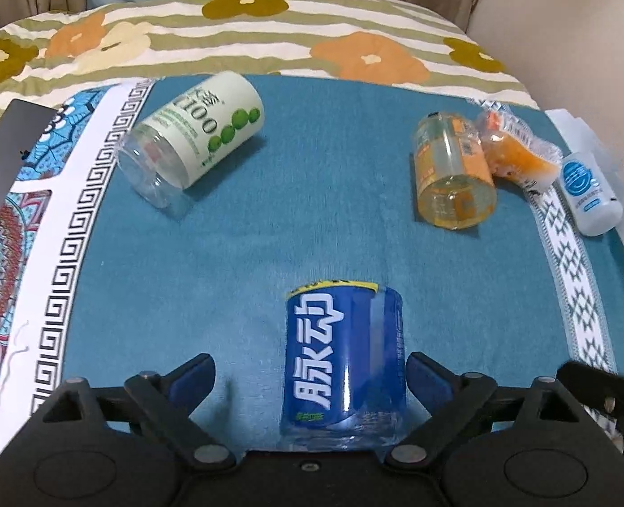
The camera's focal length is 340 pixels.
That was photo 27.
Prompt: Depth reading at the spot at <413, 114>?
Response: 323 millimetres.

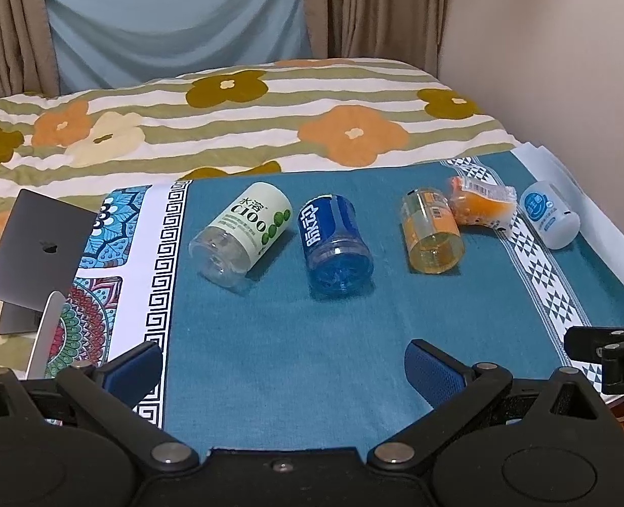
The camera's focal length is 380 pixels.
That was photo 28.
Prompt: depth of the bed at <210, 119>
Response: 988 millimetres.

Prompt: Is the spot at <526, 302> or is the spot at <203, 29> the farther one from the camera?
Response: The spot at <203, 29>.

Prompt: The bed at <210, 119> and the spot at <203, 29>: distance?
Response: 699 millimetres.

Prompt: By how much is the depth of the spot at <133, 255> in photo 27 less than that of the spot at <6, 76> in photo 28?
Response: 829 millimetres.

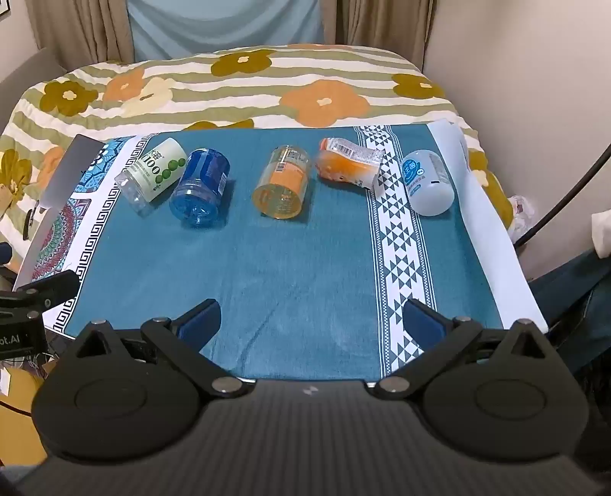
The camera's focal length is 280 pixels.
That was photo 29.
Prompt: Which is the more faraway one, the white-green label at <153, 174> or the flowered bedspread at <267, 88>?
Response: The flowered bedspread.

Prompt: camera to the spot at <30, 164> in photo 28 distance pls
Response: 881 millimetres.

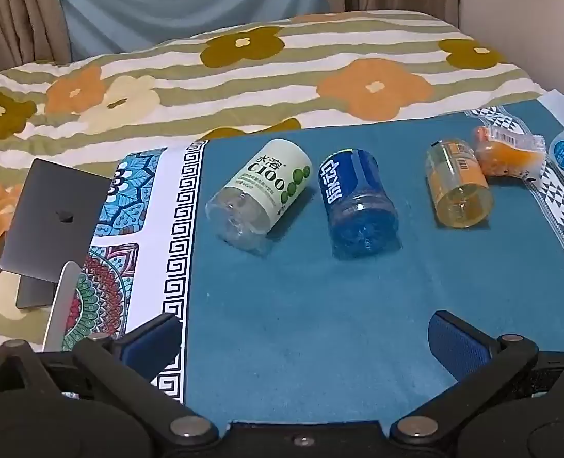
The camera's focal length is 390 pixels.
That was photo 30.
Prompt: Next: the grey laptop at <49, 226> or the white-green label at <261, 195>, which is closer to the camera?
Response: The white-green label.

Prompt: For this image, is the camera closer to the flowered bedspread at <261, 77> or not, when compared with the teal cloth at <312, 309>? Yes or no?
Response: No.

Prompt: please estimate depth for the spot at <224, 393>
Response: 293 millimetres.

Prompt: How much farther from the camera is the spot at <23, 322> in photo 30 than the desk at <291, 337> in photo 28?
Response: 243 millimetres.

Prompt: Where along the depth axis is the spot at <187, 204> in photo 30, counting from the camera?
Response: 442 millimetres.

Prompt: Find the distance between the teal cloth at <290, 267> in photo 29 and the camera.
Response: 326 millimetres.

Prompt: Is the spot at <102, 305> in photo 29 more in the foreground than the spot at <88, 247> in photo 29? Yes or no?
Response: Yes.

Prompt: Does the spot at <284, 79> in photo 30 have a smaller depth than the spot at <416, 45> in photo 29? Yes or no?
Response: Yes.

